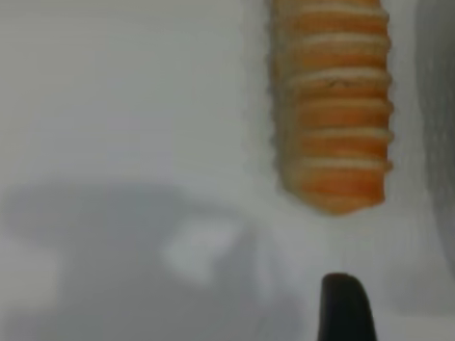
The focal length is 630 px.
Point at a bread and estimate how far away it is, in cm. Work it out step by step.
Position in the image: (330, 42)
Opposite edges: (272, 80), (389, 77)
Size in pixels = sqrt((389 - 272)**2 + (80 - 77)**2) = 117 px
True size ~ 6.5 cm
Distance from the camera = focal length * true size / size in pixels = 630 * 6.5 / 117 = 35.0 cm
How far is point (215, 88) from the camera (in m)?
0.36
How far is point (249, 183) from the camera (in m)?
0.36
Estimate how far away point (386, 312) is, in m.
0.37
